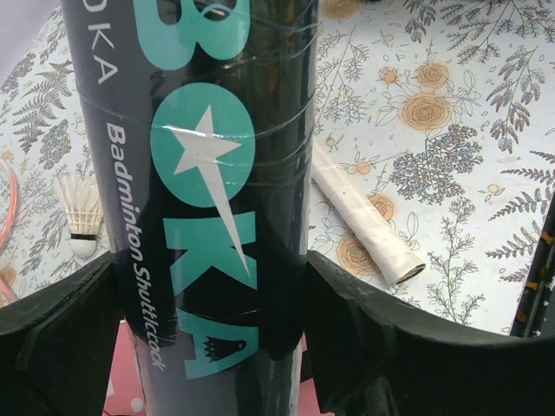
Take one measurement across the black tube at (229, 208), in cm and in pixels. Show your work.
Physical span: about 5.6 cm
Edges: (104, 208), (307, 208)
Span in pixels = 307 - 104 = 203 px
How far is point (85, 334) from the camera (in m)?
0.093
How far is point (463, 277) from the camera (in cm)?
28.5
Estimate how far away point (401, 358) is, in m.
0.063
